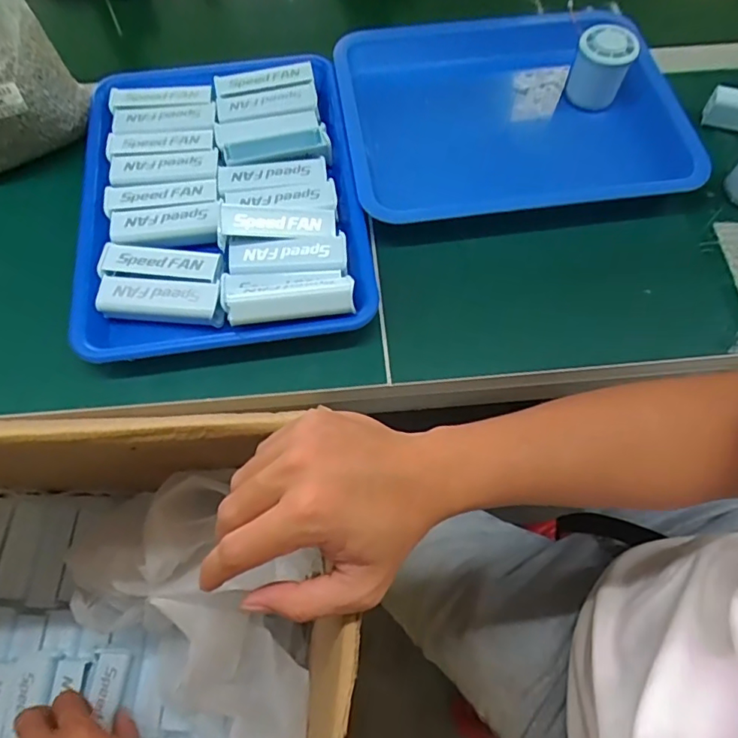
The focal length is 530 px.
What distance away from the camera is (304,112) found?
0.531 meters

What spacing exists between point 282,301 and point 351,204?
133 millimetres

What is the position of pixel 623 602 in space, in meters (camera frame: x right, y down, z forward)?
(0.202, 0.185, 0.424)

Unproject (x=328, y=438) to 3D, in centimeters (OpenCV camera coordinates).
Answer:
(-2.1, 3.5, 27.3)

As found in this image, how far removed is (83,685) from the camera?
496 millimetres

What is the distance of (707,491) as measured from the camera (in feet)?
1.082

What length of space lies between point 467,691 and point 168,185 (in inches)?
22.16

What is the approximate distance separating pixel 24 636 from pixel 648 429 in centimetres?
58.9

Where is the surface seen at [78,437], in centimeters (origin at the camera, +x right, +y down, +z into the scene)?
(-15.8, 3.7, 29.0)

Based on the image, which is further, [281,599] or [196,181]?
[196,181]

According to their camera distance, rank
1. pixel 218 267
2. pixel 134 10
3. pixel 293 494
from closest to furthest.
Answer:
pixel 293 494, pixel 218 267, pixel 134 10

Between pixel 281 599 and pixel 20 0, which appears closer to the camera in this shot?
pixel 281 599

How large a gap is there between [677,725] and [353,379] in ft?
1.027

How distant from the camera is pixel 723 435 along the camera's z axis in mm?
323

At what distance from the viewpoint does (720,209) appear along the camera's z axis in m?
0.519

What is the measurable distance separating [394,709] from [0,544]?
2.319ft

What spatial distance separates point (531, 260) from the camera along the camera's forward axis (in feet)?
1.622

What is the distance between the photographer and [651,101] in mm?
531

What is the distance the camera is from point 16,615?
0.528 metres

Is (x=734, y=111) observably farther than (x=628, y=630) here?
Yes

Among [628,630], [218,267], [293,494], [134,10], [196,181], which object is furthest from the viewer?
[134,10]

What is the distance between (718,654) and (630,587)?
0.134 meters

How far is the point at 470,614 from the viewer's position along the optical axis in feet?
1.673
